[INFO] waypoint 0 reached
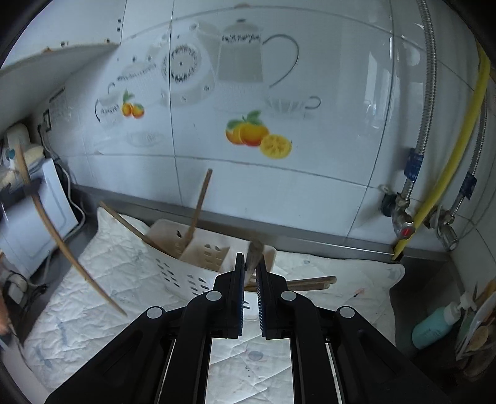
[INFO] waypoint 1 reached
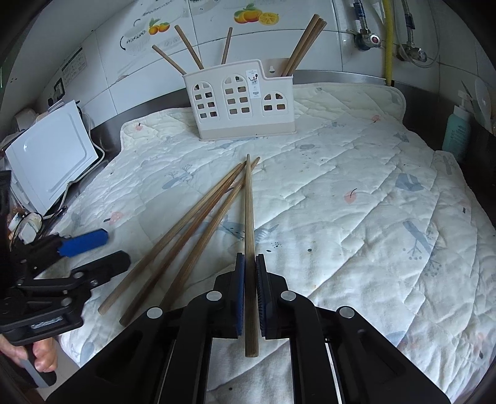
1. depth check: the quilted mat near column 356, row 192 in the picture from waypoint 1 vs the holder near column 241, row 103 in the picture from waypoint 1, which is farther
the holder
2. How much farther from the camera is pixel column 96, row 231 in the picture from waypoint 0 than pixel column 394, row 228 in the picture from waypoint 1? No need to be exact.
328 millimeters
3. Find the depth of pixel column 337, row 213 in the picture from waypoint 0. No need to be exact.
300 millimeters
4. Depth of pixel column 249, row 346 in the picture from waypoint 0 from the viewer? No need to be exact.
261 millimeters
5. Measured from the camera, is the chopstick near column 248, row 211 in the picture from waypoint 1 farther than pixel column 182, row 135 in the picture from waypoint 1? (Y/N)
N
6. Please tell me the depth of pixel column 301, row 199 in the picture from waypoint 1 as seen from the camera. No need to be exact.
185 millimeters
